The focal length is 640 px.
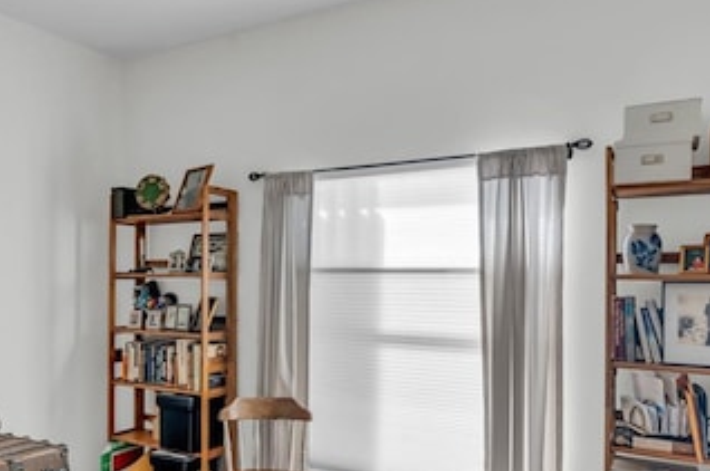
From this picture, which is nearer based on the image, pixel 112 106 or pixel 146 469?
pixel 146 469

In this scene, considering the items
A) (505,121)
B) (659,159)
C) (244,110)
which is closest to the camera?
(659,159)

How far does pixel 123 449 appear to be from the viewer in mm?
3574

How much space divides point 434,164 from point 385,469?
1547mm

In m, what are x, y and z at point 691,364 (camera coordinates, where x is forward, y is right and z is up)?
(2.53, 1.18, -0.48)

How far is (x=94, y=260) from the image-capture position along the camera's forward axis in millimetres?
3886

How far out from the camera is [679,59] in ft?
9.47

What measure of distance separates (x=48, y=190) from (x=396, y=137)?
2.03m

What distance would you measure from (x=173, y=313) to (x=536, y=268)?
1992mm

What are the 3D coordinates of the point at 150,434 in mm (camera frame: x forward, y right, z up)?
(3701, -1255, -1222)

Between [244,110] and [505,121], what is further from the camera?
[244,110]

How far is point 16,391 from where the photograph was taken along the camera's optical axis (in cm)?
329

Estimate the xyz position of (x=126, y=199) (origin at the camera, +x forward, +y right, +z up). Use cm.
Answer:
(377, -141, 22)

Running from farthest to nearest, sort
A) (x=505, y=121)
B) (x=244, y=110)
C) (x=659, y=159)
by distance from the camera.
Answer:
(x=244, y=110) > (x=505, y=121) > (x=659, y=159)

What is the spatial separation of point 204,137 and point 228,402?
1602 mm

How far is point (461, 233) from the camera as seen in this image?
321 cm

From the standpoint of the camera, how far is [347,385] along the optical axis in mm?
3395

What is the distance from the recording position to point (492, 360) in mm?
3005

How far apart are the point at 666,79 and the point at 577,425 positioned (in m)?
1.47

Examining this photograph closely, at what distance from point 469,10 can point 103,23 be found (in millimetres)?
1965

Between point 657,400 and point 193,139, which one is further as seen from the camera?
point 193,139

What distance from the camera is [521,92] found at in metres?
3.13

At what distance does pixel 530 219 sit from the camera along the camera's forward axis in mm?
2983
